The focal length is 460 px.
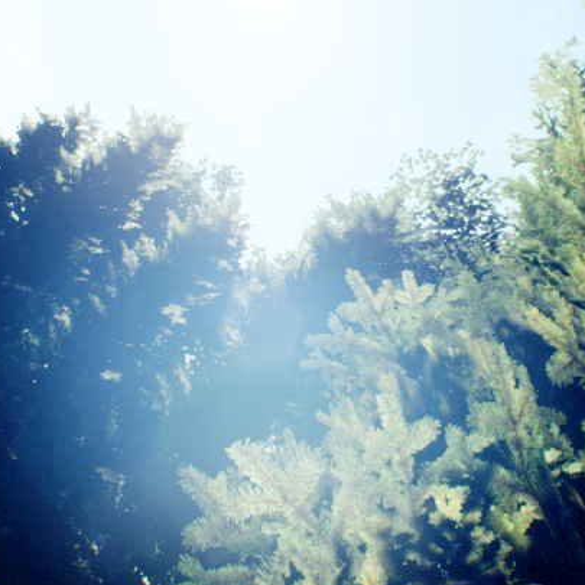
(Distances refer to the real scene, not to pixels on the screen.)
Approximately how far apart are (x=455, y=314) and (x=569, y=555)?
2.57 m

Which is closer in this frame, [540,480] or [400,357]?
[540,480]

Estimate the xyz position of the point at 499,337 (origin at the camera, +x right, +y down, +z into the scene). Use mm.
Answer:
(3933, 800, 9313)

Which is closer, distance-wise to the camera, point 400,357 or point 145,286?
point 400,357

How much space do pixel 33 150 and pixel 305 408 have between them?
1751 centimetres

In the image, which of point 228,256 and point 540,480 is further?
point 228,256

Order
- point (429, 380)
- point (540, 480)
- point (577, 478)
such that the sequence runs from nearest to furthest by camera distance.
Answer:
point (540, 480), point (577, 478), point (429, 380)

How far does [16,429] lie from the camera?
1440 cm

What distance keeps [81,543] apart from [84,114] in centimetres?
1866

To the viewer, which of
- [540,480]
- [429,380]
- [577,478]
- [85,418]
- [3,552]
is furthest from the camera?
[85,418]

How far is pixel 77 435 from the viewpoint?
1451 cm

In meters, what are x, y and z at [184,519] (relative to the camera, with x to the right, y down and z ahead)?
(-3.07, 6.22, 13.31)

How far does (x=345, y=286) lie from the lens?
55.8ft

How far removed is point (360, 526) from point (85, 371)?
52.5 ft

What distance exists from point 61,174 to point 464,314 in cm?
1822

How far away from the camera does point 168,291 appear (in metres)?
16.6

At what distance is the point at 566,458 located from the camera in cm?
544

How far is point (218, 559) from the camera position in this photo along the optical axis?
8372 millimetres

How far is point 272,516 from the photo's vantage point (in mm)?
5164

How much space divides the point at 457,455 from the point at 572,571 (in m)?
1.09

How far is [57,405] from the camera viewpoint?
47.5ft

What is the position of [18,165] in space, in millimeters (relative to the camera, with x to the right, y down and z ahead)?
(-12221, -5691, 19289)

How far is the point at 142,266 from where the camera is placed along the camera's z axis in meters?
16.8
